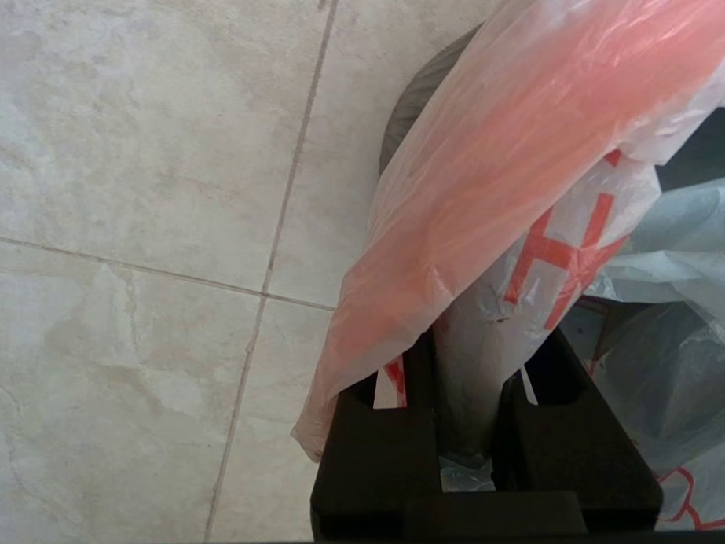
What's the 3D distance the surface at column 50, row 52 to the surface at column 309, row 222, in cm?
17.9cm or so.
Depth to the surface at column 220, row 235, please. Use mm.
353mm.
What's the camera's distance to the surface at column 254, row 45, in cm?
Around 32.0cm.
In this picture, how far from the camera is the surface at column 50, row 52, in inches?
Approximately 12.3in.
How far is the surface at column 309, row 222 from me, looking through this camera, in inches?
Somewhere near 14.0in.
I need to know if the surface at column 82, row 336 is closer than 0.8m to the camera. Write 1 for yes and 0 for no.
1
